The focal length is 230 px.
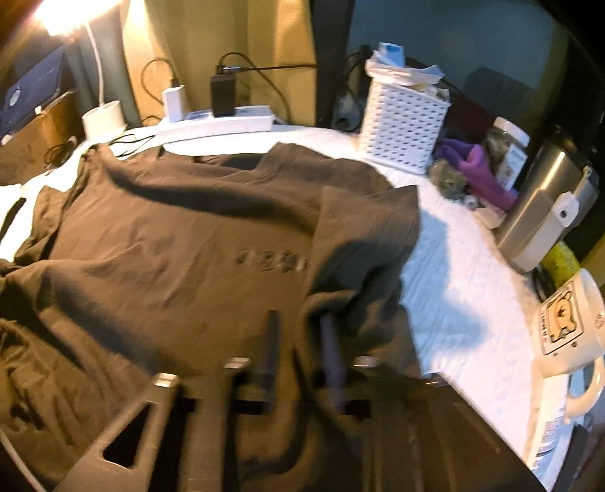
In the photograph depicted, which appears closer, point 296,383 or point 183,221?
point 296,383

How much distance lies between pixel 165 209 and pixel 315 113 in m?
0.291

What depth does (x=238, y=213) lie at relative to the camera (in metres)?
0.194

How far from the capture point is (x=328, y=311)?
0.122m

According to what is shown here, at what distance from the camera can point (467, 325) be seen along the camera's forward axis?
0.150 metres

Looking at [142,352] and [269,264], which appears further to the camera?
[269,264]

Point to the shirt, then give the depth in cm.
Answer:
(170,235), 17.7 cm

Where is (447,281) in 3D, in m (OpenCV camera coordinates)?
(0.131, 0.024, 0.177)

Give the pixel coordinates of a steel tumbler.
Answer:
(544, 212)

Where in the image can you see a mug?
(571, 326)

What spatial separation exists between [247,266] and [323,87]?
1.070ft

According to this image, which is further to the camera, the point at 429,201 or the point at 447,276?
the point at 429,201

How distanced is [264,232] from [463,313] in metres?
0.181

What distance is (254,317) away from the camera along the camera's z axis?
5.51 inches

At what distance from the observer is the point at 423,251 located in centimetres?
19.7

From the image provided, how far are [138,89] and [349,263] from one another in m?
0.498

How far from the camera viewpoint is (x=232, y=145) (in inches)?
11.63

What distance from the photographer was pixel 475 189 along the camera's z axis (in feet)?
0.843

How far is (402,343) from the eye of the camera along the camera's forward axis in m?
0.126

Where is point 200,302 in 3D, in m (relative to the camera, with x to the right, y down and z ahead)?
(-0.067, 0.032, 0.143)
